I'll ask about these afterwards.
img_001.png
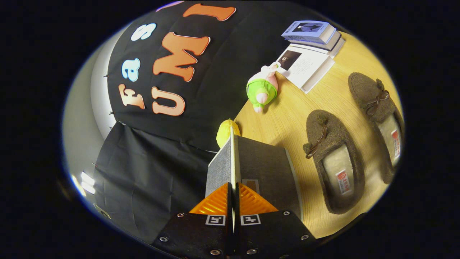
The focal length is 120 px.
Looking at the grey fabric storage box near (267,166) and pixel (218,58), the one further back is pixel (218,58).
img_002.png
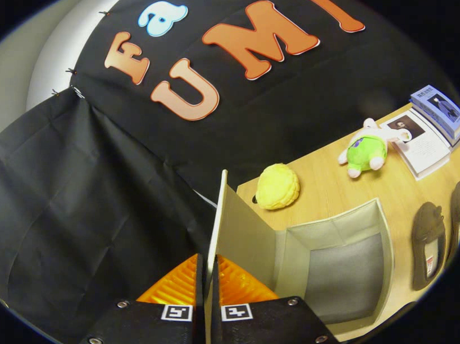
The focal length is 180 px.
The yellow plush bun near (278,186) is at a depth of 56.5cm.
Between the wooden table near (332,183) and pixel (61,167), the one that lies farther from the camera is pixel (61,167).
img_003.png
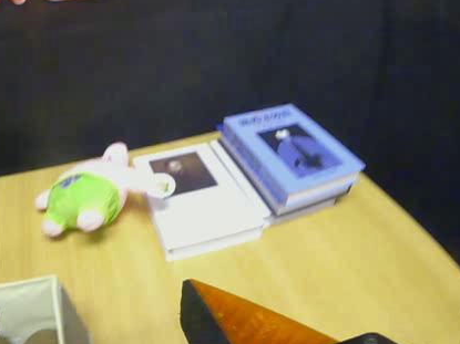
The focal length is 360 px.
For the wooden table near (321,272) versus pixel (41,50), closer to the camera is the wooden table near (321,272).
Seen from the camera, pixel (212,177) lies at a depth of 66.6cm.
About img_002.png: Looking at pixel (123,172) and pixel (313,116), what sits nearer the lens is pixel (313,116).
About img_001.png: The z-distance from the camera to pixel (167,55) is 47.6cm.
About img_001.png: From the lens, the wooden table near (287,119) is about 33.0cm away.
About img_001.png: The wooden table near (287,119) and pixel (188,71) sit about 64.4cm from each other.
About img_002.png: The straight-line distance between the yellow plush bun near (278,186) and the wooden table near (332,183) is 18.2cm.
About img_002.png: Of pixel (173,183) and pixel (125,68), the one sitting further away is pixel (173,183).
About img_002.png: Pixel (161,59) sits 63.1cm from the camera.
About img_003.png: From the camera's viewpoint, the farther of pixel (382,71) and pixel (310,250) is pixel (382,71).
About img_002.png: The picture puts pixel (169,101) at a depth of 78.5cm.
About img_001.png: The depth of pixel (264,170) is 19.7cm.
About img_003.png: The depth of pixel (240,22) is 79.6cm.
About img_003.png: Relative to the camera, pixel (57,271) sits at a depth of 49.4cm.
